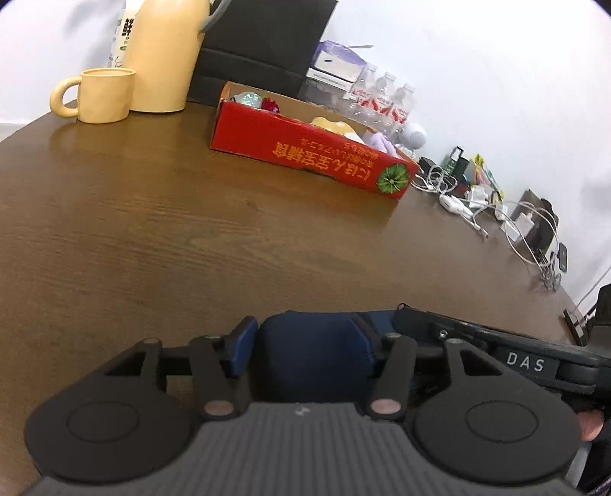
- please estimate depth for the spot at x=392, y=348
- about 9.0 centimeters
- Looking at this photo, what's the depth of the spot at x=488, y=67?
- about 62.1 centimeters
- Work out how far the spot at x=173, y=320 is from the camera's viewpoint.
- about 15.4 centimeters
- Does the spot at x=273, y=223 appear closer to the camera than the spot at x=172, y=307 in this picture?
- no
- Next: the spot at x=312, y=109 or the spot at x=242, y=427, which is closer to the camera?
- the spot at x=242, y=427
